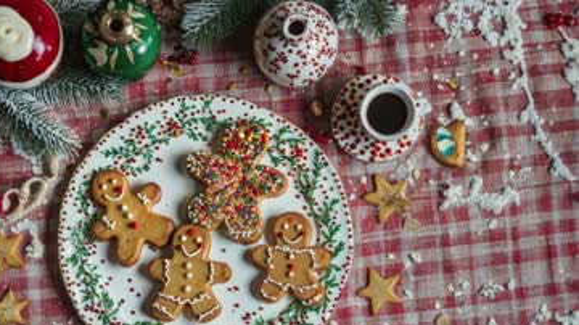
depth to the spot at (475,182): 115.4 cm
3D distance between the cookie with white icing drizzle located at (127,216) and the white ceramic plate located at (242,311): 14.1 cm
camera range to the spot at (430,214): 115.6 cm
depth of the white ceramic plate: 114.9 cm
